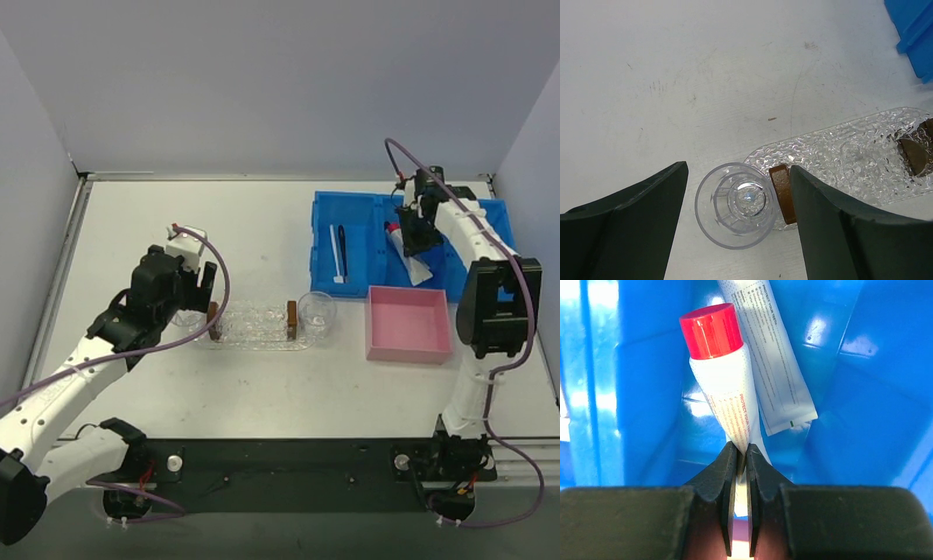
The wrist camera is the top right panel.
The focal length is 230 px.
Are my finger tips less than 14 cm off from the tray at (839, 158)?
no
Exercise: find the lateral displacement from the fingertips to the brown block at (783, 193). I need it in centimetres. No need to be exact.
right by 4
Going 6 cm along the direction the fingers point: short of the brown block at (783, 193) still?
no
